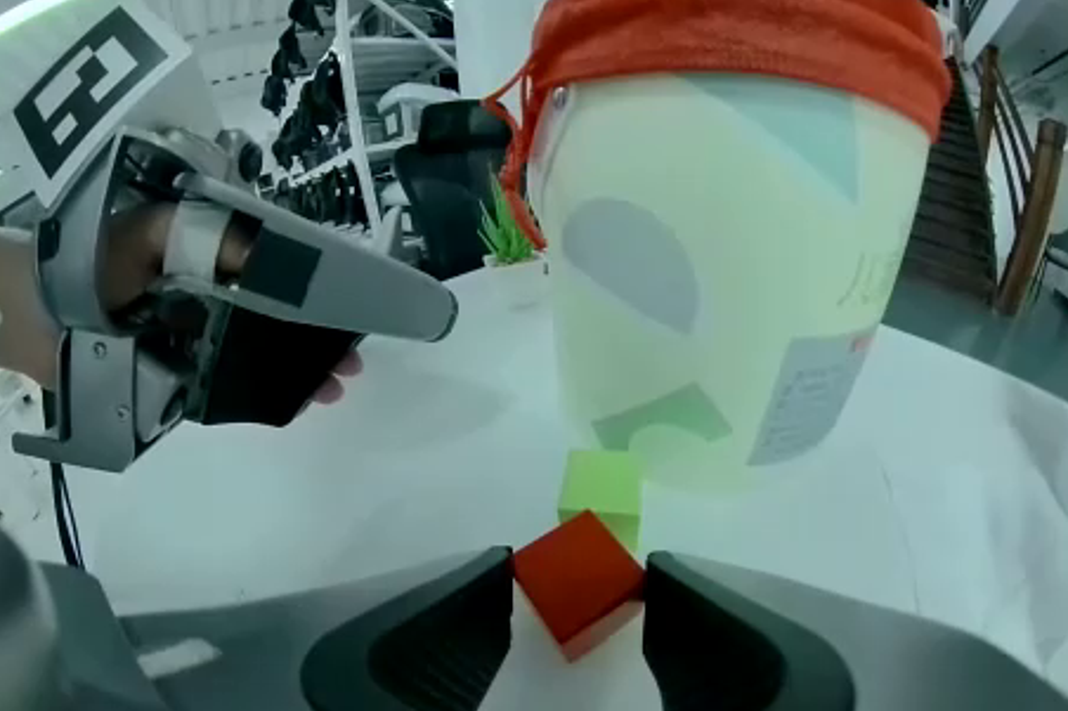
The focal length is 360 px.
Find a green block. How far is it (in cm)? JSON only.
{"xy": [603, 485], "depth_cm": 12.8}
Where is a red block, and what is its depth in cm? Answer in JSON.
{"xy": [577, 577], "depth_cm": 10.5}
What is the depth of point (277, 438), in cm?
19.7
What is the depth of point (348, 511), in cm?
15.4
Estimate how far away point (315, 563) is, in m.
0.13
